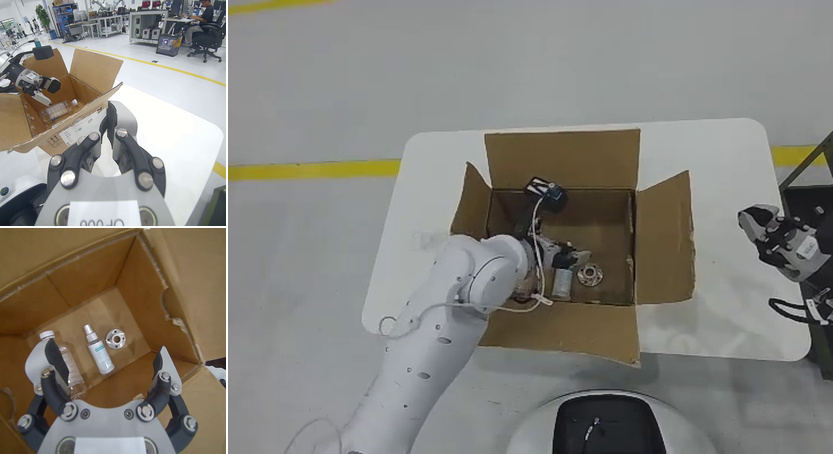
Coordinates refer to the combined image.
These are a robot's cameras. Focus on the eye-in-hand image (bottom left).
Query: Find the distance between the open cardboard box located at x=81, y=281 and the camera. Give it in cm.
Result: Approx. 18 centimeters
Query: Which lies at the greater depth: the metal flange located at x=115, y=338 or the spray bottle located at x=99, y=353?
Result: The metal flange
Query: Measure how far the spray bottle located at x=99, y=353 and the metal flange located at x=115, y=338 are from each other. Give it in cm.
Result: Approx. 7 centimeters
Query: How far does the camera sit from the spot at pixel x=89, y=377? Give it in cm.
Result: Approx. 28 centimeters
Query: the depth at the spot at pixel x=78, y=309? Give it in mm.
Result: Approx. 276 millimeters
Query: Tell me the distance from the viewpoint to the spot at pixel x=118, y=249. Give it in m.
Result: Approx. 0.15 meters
